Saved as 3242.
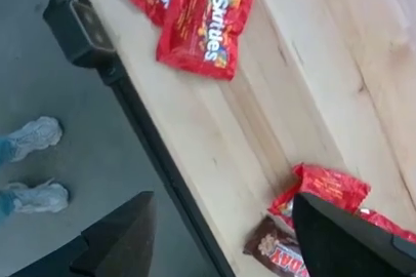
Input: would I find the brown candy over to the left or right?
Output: right
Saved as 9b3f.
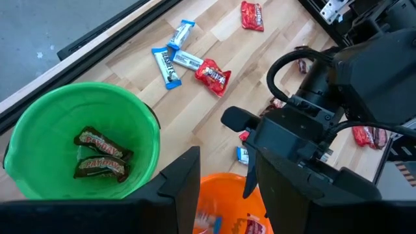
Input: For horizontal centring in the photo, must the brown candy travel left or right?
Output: right
